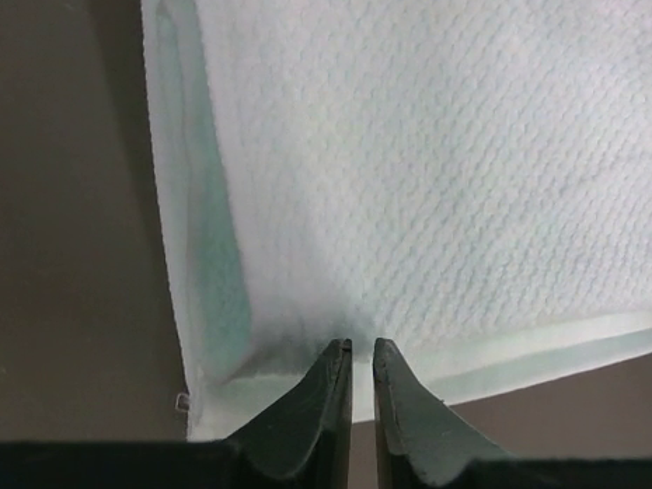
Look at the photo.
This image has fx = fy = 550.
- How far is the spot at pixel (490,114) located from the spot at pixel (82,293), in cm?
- I get 12.0 centimetres.
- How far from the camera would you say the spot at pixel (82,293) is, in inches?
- 5.5 inches.
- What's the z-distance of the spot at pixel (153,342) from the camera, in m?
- Approximately 0.148 metres.
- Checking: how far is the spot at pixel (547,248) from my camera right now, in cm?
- Its depth is about 17.0 centimetres.
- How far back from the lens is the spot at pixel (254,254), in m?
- Close to 0.138 metres.
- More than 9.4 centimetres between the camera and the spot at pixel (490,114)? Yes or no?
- Yes
